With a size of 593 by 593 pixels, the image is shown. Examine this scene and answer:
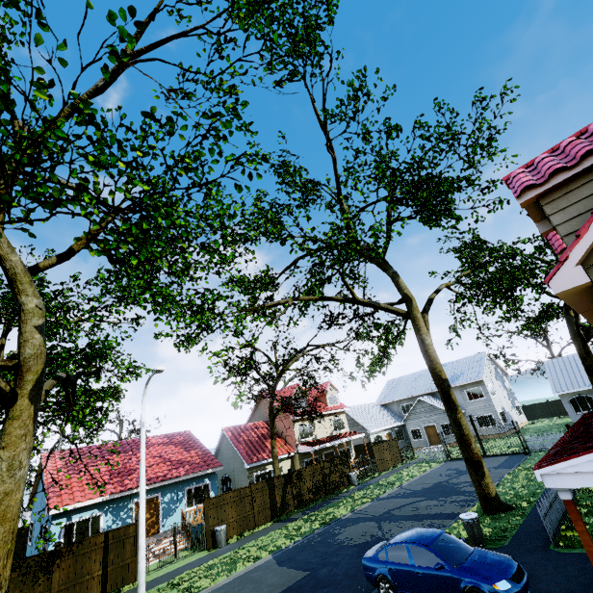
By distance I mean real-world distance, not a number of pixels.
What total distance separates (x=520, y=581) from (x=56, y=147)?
1263cm

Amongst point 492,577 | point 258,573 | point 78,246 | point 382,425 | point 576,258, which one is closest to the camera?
point 576,258

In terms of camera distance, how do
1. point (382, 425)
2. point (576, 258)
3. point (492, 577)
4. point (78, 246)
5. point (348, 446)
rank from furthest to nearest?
point (382, 425)
point (348, 446)
point (492, 577)
point (78, 246)
point (576, 258)

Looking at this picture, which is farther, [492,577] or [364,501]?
[364,501]

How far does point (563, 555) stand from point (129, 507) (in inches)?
868

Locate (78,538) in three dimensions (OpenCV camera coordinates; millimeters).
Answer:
(-12323, 13705, 17649)

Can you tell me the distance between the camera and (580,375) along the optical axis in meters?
30.3

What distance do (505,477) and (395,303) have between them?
12537 millimetres

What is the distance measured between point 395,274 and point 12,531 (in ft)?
58.5

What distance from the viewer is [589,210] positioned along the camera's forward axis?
5536mm

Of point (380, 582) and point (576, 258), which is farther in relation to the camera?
point (380, 582)

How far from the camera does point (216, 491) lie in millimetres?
23380

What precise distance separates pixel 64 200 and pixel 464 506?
2051cm

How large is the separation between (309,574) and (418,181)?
19.6 meters

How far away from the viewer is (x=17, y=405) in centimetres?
524

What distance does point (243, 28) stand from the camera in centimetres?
503

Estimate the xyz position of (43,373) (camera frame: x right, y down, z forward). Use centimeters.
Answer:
(-469, 142, 580)

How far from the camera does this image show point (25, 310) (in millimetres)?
5986

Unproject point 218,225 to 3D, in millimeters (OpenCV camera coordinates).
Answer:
(-2401, -2175, 9495)

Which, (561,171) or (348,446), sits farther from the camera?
(348,446)

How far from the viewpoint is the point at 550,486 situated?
512 cm

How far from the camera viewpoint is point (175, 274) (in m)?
8.94

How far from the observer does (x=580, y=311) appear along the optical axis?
7119mm
